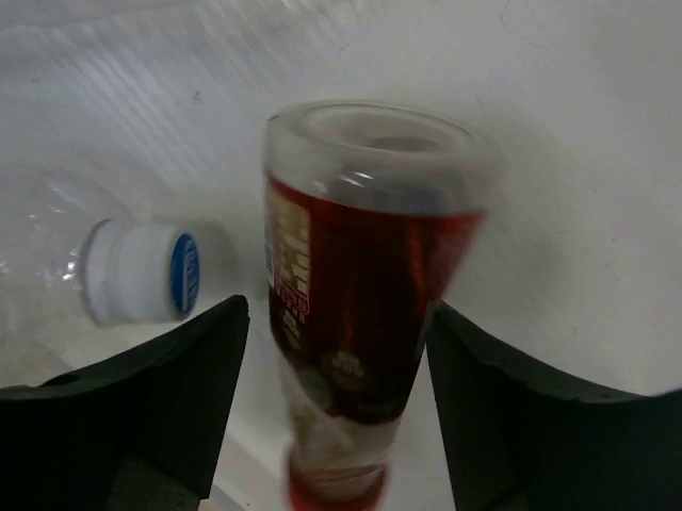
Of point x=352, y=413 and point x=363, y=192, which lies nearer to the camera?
point x=363, y=192
